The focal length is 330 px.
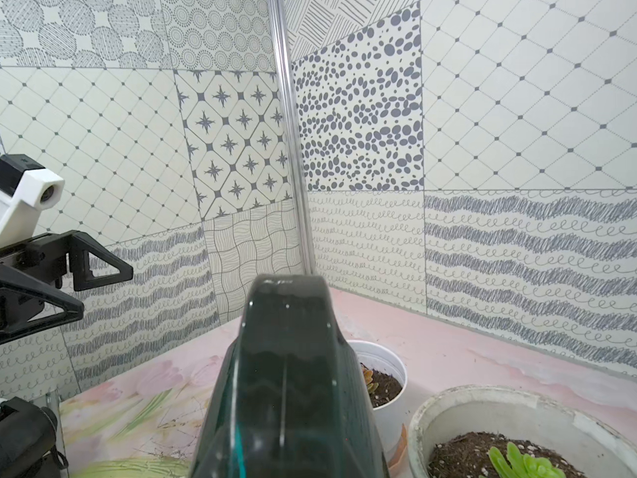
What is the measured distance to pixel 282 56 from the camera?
3.081ft

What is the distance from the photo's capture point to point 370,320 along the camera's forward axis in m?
0.787

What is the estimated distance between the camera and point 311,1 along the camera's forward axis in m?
0.851

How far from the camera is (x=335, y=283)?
3.386ft

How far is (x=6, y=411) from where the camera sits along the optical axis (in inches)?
13.79

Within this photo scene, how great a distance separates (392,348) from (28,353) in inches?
28.96

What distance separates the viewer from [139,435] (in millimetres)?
501

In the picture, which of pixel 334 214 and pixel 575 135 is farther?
pixel 334 214

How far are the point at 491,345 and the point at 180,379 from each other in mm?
611

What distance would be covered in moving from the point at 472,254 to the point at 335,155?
15.99 inches

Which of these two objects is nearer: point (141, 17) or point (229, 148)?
point (141, 17)

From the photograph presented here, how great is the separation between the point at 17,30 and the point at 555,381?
1069mm

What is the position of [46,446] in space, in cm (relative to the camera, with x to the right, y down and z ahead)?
(-33.9, 24.1, 35.9)

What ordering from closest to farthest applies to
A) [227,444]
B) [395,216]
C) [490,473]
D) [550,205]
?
1. [227,444]
2. [490,473]
3. [550,205]
4. [395,216]

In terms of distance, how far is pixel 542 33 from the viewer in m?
0.565

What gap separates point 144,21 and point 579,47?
0.786m

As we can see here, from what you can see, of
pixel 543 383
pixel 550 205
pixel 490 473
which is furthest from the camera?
pixel 550 205

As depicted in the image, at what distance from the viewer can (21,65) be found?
54.7 centimetres

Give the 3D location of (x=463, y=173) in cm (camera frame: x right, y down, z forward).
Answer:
(27.5, -11.6, 69.3)

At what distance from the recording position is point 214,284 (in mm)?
868

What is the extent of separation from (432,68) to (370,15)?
0.188 m

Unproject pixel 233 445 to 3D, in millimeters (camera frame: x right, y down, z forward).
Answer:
(-16, 37, 60)

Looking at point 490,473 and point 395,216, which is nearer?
point 490,473
